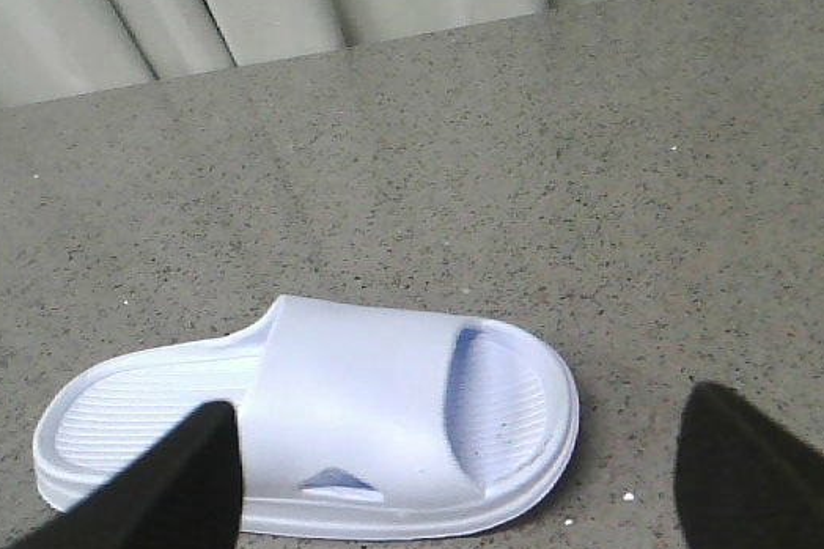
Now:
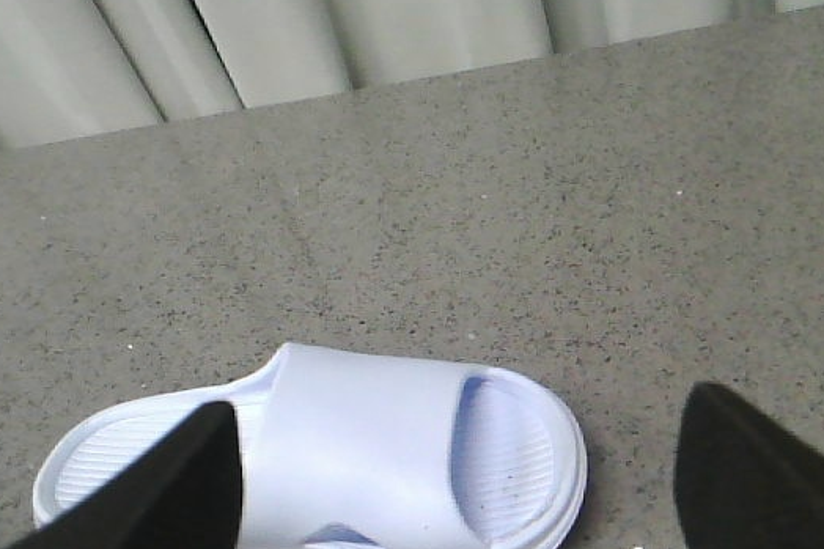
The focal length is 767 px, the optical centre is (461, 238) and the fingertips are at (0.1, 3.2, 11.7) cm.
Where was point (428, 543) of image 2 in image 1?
[424, 487]
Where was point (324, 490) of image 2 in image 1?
[321, 436]
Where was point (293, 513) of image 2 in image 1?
[290, 459]
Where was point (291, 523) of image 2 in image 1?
[288, 468]
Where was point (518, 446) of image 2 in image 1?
[512, 395]
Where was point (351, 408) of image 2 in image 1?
[347, 357]
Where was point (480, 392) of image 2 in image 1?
[474, 343]
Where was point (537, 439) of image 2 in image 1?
[530, 388]
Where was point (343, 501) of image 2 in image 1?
[340, 447]
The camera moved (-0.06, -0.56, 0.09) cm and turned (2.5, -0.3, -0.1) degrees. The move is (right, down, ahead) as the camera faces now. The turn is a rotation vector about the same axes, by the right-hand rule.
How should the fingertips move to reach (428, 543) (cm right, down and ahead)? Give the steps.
Match in image 1: (424, 487)
Lens distortion: small, but the parallax is too slight for a reliable depth
Depth by eye ≈ 27.2 cm
Right of the camera = (x - centre x) × depth / focal length = (428 - 461) × 27.2 / 767 = -1.2 cm
Down from the camera = (y - centre y) × depth / focal length = (543 - 238) × 27.2 / 767 = 10.8 cm
From the fingertips = (right, down, depth) - fingertips = (-1.2, 10.8, 27.2) - (0.1, 3.2, 11.7) = (-1.3, 7.6, 15.5) cm
Would the fingertips close on that exact spot? no
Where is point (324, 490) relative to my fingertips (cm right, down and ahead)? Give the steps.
Match in image 1: (321, 436)
Lens distortion: small, but the parallax is too slight for a reliable depth
Depth by eye ≈ 27.9 cm
Right of the camera = (x - centre x) × depth / focal length = (324 - 461) × 27.9 / 767 = -5.0 cm
Down from the camera = (y - centre y) × depth / focal length = (490 - 238) × 27.9 / 767 = 9.2 cm
From the fingertips = (right, down, depth) - fingertips = (-5.0, 9.2, 27.9) - (0.1, 3.2, 11.7) = (-5.1, 6.0, 16.2) cm
Would the fingertips close on that exact spot? no
